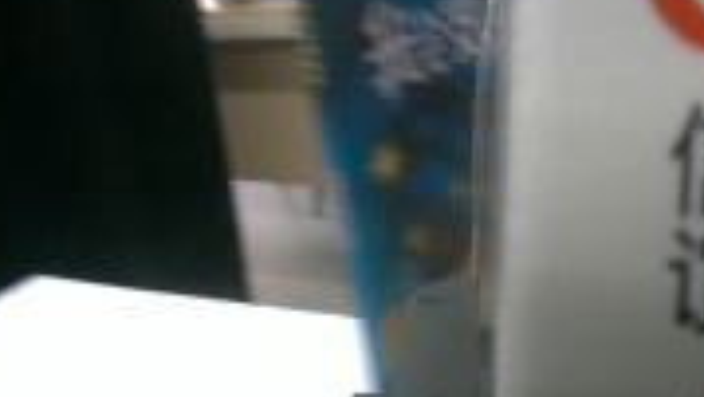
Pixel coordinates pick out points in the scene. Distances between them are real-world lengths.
How far apart, point to point, are the spot at pixel (265, 359) and the spot at pixel (17, 123)? Reply in plain English.
About 1.24 metres, straight-line.
How far apart, point to point, are the spot at pixel (249, 84) and the spot at pixel (135, 9)? Reply in plain English.
About 0.40 metres, straight-line.
How far apart, point to point, are the spot at pixel (473, 163) and the spot at pixel (241, 147)? Reply in plain English.
About 1.75 metres, straight-line.
How far away does the spot at pixel (265, 359) sit from the point where this was shot? Reply in plain English.
Its depth is about 0.60 metres.
depth of the spot at pixel (88, 347)
Reply in plain English.
Depth: 0.66 metres.
If I'm looking through this camera, how far away is the spot at pixel (17, 123)? Reply in plain English.
Roughly 1.68 metres from the viewpoint.
how far away is the spot at pixel (135, 9) from the camera in this shot
Reply in plain English.
Somewhere near 1.66 metres.
